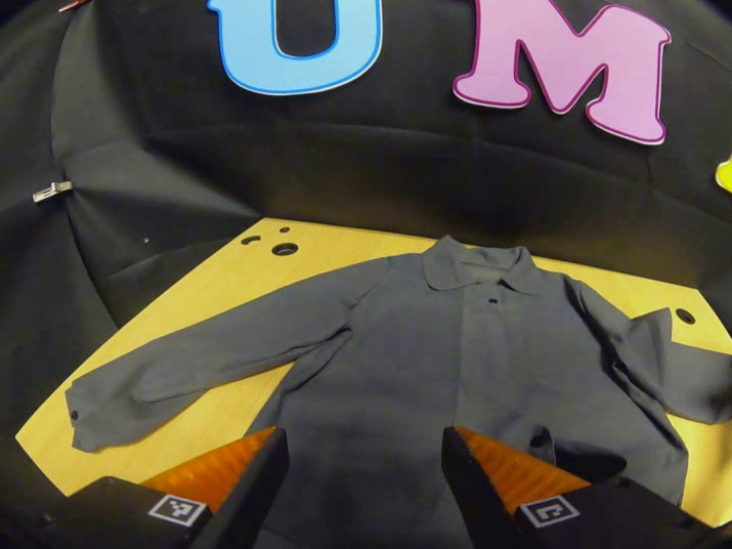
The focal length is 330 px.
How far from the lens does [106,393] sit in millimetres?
291

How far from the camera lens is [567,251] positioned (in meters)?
0.552

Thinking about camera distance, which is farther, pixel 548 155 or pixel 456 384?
pixel 548 155

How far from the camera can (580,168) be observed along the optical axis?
42.3 centimetres

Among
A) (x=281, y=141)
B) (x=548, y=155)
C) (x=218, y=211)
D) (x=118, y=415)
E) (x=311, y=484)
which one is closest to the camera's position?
(x=311, y=484)

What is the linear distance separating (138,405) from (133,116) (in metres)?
0.713

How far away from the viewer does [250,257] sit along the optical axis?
2.075ft

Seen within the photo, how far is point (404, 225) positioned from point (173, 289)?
0.469m

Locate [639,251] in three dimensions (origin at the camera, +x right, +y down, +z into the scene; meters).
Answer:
(0.541, -0.061, 0.484)

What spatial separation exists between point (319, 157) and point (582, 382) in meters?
0.581

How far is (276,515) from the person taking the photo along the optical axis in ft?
0.676

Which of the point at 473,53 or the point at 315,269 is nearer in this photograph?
the point at 473,53

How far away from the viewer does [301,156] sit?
1.887 ft

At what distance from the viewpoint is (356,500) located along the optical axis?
0.224m

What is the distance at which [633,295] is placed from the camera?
1.562ft

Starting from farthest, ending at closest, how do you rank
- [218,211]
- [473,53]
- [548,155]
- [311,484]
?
1. [218,211]
2. [548,155]
3. [473,53]
4. [311,484]

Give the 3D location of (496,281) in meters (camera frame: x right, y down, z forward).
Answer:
(0.227, 0.011, 0.541)

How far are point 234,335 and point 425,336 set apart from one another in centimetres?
25.5

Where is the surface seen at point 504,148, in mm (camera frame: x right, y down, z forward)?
(217, -229, 452)

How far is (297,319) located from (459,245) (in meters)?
0.348

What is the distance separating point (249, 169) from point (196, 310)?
352mm

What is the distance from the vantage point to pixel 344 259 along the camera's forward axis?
612 millimetres
